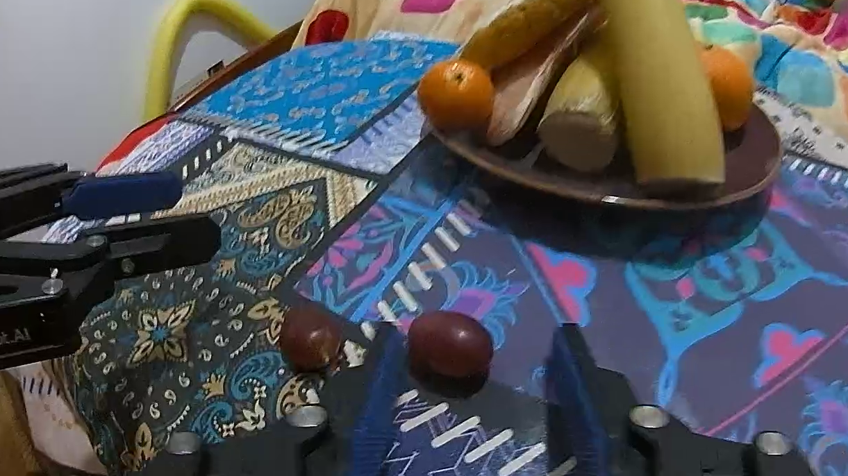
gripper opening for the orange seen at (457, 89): 3.3cm.
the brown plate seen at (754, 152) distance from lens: 18.3cm.
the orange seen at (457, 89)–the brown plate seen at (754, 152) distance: 15.2cm.
